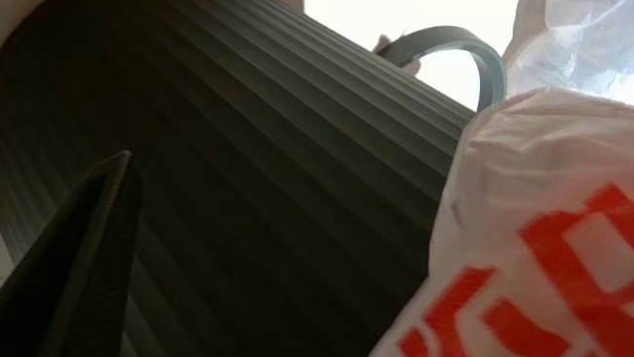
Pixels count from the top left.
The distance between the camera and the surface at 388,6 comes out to 17.9 inches.
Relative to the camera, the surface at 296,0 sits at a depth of 15.5 inches.
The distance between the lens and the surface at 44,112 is 10.1 inches.
